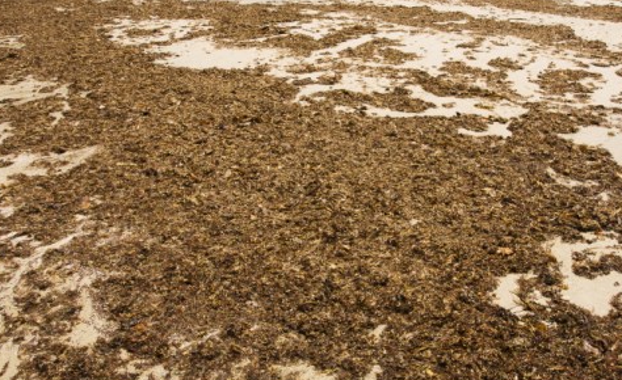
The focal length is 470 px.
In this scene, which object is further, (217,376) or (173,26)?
(173,26)

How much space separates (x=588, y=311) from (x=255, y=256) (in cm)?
245

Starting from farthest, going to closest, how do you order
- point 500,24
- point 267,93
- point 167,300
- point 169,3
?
point 169,3
point 500,24
point 267,93
point 167,300

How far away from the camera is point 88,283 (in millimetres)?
3651

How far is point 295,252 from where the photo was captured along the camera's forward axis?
12.4 feet

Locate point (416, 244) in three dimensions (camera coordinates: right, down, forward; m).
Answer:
(0.86, 0.44, 3.75)

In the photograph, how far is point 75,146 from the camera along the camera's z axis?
5757 mm

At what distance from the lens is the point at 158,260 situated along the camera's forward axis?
3.80 metres

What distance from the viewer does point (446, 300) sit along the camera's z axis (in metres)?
3.19

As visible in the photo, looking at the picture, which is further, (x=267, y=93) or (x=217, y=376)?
(x=267, y=93)

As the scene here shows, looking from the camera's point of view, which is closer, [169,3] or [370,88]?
[370,88]

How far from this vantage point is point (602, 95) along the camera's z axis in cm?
648

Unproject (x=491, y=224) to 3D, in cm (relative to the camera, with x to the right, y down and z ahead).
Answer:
(156, 30, 391)

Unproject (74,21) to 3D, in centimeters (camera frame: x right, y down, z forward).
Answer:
(-558, -405, 1195)

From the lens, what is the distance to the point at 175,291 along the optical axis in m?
3.48

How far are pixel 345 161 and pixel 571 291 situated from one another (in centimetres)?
259

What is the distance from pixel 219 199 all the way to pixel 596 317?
10.6ft

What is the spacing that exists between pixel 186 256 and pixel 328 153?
205 cm

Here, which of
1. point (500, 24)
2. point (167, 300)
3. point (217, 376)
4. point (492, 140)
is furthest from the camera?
point (500, 24)

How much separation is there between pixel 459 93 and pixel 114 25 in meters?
8.62

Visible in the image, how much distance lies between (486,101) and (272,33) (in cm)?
559

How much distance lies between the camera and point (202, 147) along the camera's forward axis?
5.53 meters

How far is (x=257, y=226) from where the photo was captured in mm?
4117
